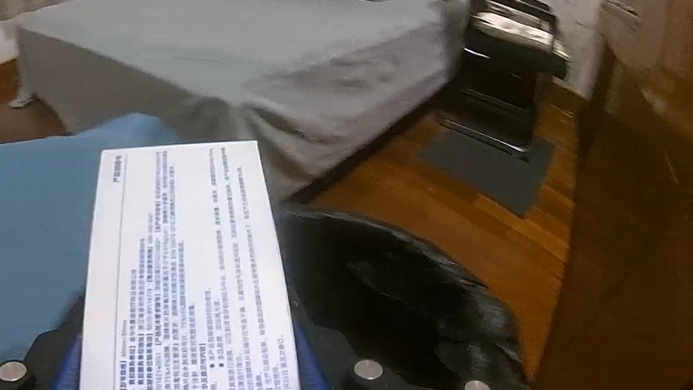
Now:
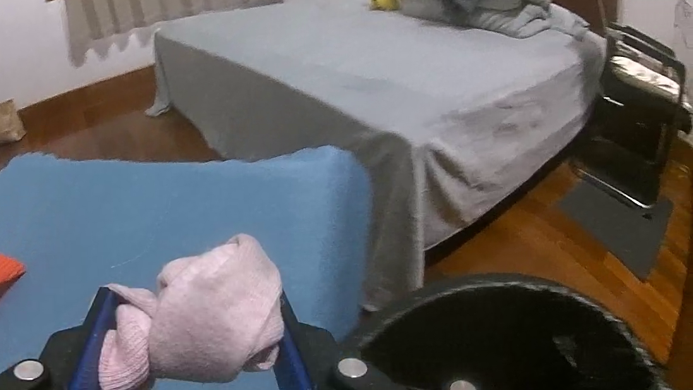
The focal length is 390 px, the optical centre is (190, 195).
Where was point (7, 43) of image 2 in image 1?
out of view
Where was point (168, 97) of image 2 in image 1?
[31, 87]
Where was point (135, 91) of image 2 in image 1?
[1, 85]
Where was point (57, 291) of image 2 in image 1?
out of view
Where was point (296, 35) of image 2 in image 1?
[144, 15]
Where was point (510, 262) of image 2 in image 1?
[369, 210]
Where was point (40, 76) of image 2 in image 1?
out of view
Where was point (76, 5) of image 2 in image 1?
out of view
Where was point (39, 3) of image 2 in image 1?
out of view
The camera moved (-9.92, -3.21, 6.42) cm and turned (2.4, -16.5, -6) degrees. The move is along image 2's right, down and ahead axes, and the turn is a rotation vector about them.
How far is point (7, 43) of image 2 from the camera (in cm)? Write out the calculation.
Match in image 1: out of view, so can't triangulate
Estimated depth ≈ 217.7 cm
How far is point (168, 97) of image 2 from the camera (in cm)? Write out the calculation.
Match in image 1: (31, 87)
Lens distortion: too large to triangulate
Estimated depth ≈ 216.3 cm
